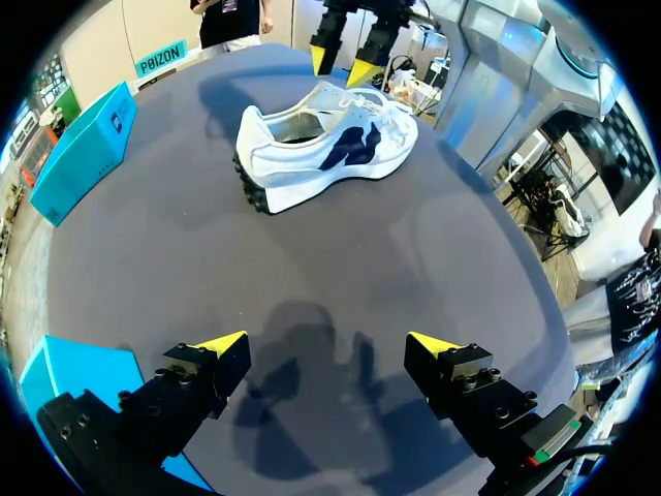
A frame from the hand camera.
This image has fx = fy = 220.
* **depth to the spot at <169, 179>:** 27.3 centimeters
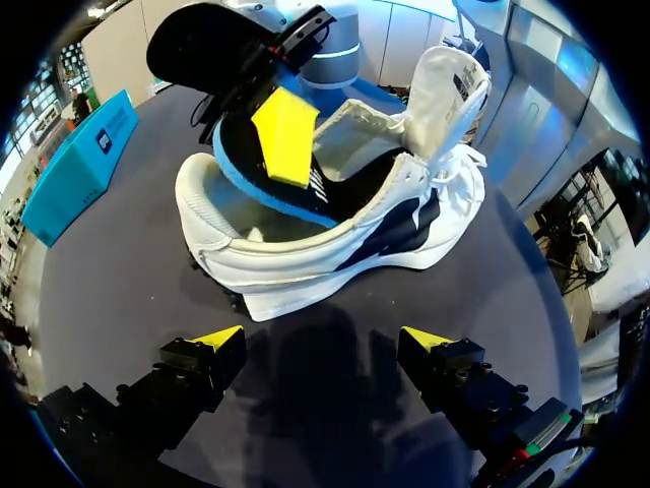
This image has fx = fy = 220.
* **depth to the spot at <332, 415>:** 13.1 centimeters
